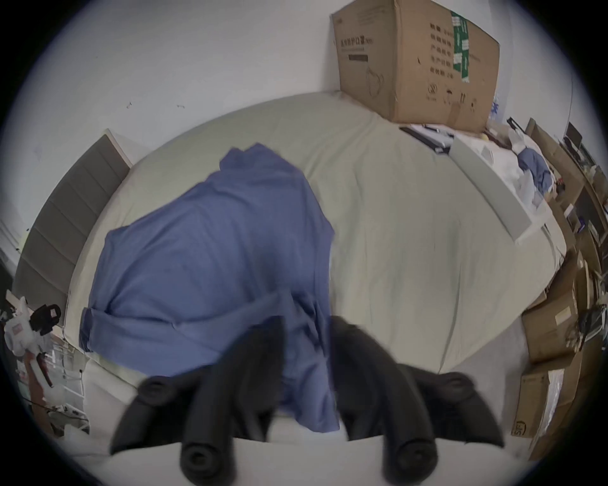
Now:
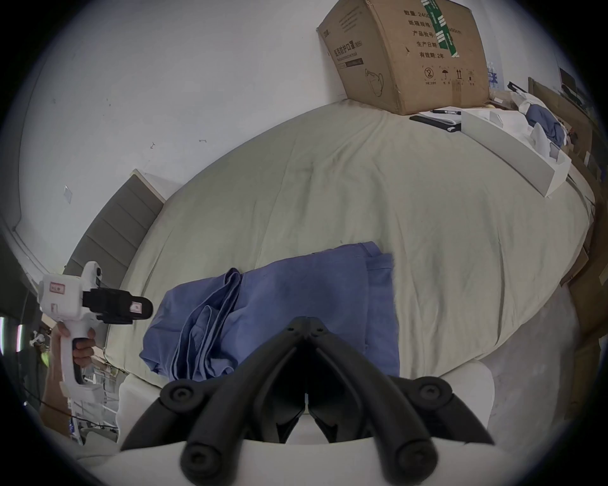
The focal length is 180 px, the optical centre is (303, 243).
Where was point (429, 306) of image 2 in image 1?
[381, 329]
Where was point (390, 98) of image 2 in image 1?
[385, 102]
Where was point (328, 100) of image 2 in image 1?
[319, 87]
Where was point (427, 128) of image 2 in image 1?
[414, 143]
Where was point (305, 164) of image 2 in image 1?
[282, 154]
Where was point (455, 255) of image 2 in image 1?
[414, 284]
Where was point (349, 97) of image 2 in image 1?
[342, 90]
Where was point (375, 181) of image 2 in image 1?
[350, 189]
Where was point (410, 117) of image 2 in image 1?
[400, 127]
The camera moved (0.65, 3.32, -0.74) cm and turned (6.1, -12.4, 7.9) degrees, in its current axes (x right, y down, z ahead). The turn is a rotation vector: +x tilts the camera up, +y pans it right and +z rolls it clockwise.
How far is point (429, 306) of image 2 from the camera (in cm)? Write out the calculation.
Same point in image 1: (381, 329)
Lens distortion: too large to triangulate
Depth ≈ 14.8 cm
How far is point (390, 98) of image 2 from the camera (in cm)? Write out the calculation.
Same point in image 1: (385, 102)
Lens distortion: too large to triangulate
Depth ≈ 44.6 cm
